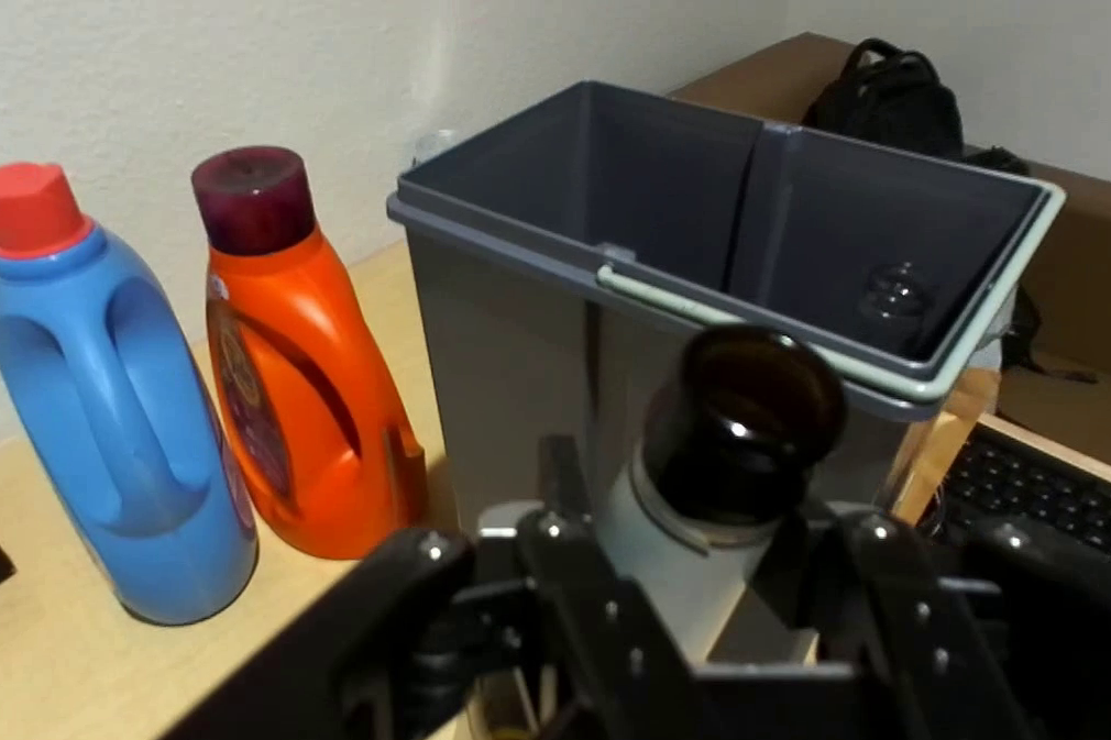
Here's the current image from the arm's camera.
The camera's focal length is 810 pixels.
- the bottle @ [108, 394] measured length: 32.2 cm
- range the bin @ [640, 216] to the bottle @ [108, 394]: 32.0 cm
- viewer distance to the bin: 42.2 cm
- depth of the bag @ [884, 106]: 111.1 cm
